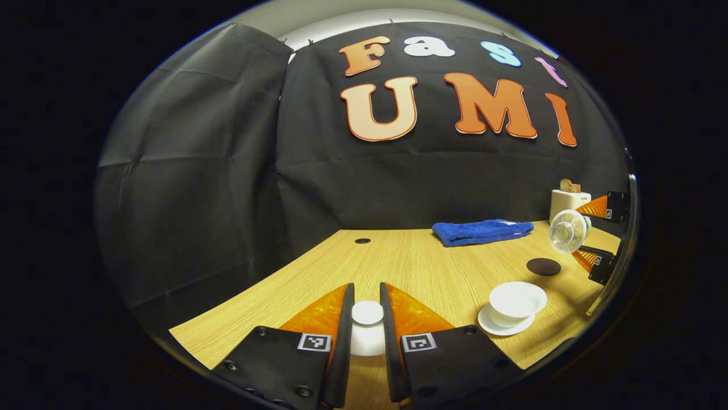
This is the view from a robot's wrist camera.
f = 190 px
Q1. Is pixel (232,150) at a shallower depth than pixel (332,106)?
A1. Yes

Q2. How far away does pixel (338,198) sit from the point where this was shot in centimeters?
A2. 78.4 centimetres

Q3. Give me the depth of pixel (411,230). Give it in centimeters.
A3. 71.6 centimetres

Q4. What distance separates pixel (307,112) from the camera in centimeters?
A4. 70.5 centimetres

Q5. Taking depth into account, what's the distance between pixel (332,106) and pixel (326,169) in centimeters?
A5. 34.2 centimetres

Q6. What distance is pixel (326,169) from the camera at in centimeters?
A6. 75.5 centimetres

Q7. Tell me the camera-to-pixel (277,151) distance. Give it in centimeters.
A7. 70.4 centimetres

